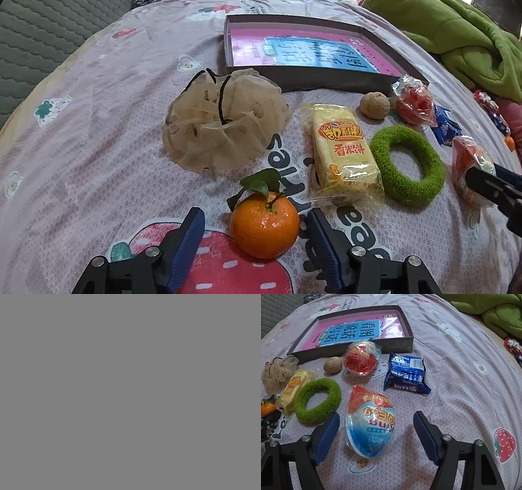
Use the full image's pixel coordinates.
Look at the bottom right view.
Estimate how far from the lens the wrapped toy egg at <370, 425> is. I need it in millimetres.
97
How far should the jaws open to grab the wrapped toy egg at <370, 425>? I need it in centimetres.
4.5
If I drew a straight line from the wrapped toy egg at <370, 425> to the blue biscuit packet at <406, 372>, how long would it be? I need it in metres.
0.100
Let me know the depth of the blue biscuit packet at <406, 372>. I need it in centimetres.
17.0
